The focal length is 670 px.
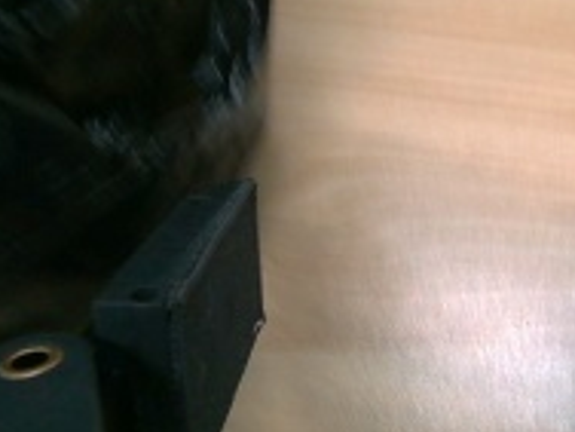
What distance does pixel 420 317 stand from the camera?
0.385 ft

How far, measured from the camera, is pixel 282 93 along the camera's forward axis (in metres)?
0.153

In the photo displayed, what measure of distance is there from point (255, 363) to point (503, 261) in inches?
1.89

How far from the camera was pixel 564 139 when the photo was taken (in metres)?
0.130

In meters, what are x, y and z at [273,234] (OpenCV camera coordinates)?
(-0.002, 0.003, 0.133)

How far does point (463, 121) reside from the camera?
13.8cm

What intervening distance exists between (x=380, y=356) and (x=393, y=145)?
4.6 cm

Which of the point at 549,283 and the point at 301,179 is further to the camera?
the point at 301,179

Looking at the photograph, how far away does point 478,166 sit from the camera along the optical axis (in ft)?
0.429

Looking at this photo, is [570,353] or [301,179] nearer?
[570,353]

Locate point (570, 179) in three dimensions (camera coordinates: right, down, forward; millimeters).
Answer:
(56, -7, 125)

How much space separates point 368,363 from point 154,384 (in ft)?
0.176

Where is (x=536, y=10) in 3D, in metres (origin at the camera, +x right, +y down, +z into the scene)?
(0.060, -0.049, 0.150)

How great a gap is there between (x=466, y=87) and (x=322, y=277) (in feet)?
0.177

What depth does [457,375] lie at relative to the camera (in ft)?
0.362

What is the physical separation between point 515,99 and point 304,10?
0.194 ft

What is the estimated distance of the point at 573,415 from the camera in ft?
0.337

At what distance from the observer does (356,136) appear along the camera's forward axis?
14.1cm

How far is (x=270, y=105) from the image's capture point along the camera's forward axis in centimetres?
15.2
